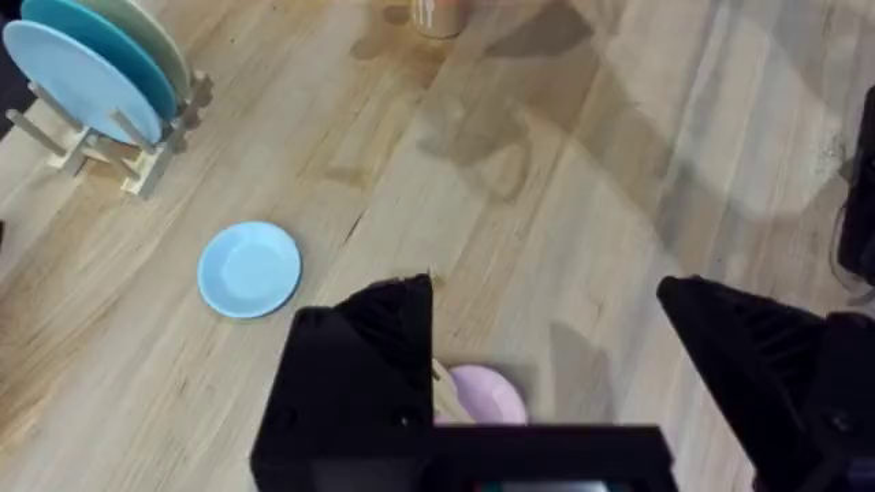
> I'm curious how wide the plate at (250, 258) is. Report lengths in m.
0.078
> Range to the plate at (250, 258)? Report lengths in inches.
15.8
